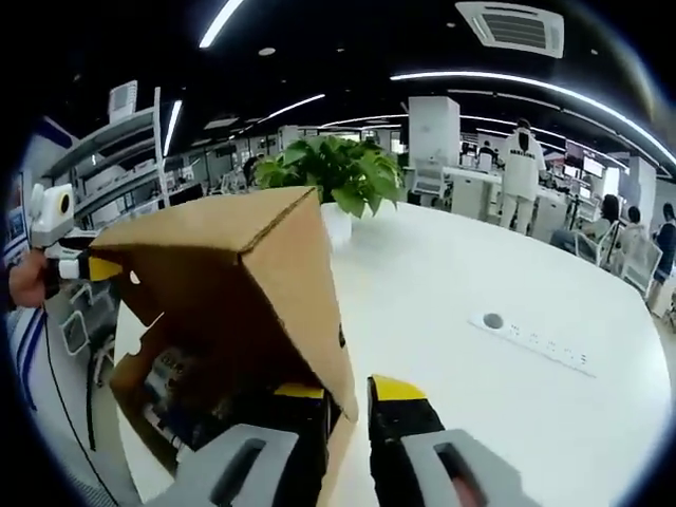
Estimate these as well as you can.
Looking through the camera, the surface at (448, 109) is about 12.3 ft away.
The estimated depth of the surface at (442, 271) from the camera is 1.5 ft.
The estimated depth of the surface at (415, 102) from the camera is 13.2 ft.
